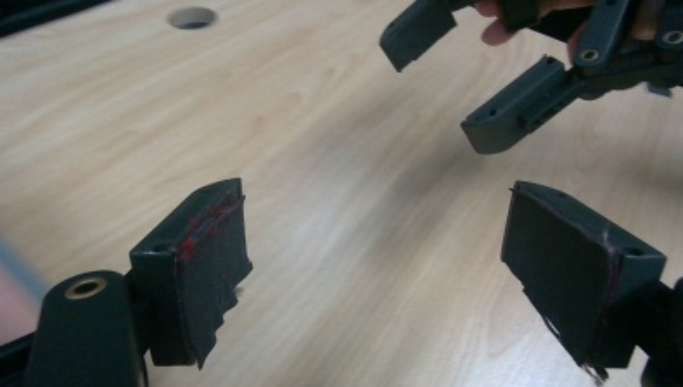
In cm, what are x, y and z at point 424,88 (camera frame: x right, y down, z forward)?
(7.6, -9.6, 34.2)

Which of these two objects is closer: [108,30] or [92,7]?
[108,30]

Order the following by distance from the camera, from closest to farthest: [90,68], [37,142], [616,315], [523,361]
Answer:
[616,315] < [523,361] < [37,142] < [90,68]

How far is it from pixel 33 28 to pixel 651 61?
48.7 cm

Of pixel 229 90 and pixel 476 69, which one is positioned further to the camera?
pixel 476 69

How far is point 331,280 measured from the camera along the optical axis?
217 mm

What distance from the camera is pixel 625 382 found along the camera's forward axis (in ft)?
0.632

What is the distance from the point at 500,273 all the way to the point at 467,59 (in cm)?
24.2

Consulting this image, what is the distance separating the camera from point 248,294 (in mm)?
208

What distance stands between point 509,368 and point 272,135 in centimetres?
21.7

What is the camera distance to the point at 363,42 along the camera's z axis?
0.386m

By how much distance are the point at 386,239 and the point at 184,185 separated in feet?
0.457

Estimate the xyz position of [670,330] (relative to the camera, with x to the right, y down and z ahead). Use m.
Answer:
(0.055, 0.023, 0.063)

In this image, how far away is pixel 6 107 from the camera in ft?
0.940

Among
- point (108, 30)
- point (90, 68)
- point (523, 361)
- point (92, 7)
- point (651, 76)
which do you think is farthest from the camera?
point (92, 7)

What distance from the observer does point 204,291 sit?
7.6 centimetres

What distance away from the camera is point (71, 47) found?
13.55 inches

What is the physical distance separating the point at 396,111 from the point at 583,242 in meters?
0.259

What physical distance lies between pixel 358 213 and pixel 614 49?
0.158 meters

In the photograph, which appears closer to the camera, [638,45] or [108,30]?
[638,45]

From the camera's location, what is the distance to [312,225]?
0.240 meters

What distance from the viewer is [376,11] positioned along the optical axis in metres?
0.432

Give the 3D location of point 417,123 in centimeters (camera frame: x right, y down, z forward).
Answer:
(6.3, -5.8, 31.1)
